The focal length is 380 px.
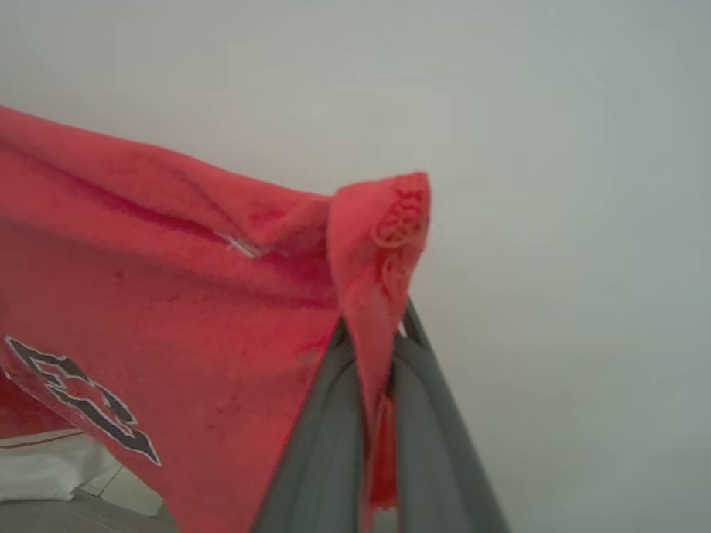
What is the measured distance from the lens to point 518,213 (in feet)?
0.691

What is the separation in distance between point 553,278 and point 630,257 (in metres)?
0.042

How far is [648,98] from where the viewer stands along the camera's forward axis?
6.71 inches

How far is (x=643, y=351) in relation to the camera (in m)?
0.226

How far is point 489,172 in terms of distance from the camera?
205 millimetres

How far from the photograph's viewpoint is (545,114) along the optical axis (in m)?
0.186

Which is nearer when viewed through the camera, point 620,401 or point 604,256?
point 604,256

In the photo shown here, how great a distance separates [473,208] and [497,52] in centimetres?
8.0

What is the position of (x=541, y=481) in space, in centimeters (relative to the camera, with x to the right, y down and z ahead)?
(15.1, 17.5, 29.7)

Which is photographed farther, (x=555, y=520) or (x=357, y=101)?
(x=555, y=520)

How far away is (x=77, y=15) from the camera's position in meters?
0.229

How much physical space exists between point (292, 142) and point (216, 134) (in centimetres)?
5.1

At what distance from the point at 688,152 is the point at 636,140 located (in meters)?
0.026

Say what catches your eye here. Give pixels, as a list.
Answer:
- garment (113, 247)

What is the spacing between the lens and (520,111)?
18.9cm

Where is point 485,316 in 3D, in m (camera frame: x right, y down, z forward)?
(0.085, 0.033, 0.245)

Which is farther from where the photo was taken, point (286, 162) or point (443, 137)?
point (286, 162)

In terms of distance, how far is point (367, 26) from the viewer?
19.1 cm
